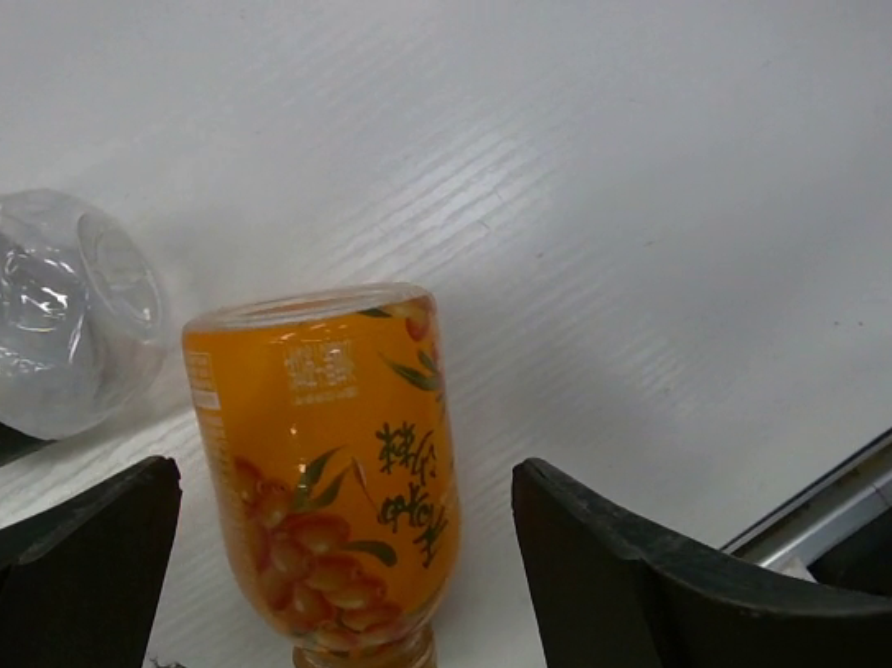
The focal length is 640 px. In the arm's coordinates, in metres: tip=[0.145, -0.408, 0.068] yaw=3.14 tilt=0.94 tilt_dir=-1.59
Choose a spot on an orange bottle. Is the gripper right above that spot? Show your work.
Orange bottle: at (321, 406)
Going straight down, the gripper lands at: (345, 472)
Offset right in the picture ≈ -0.005 m
Offset up in the picture ≈ 0.015 m
Picture right, in the arm's axes = (cos(yaw), sin(yaw)) = (cos(3.14), sin(3.14)) = (-1.000, 0.002)
Picture up, in the arm's axes = (-sin(yaw), cos(yaw)) = (-0.002, -1.000)
Move = offset right · picture right + offset up · picture up = -0.005 · (-1.000, 0.002) + 0.015 · (-0.002, -1.000) = (0.005, -0.015) m
Goal = tip + move = (0.145, -0.408) + (0.005, -0.015) = (0.150, -0.423) m
Distance to move = √(0.005² + (-0.015)²) = 0.016 m
Lined up (within 0.02 m)? 0.016 < 0.02, so yes
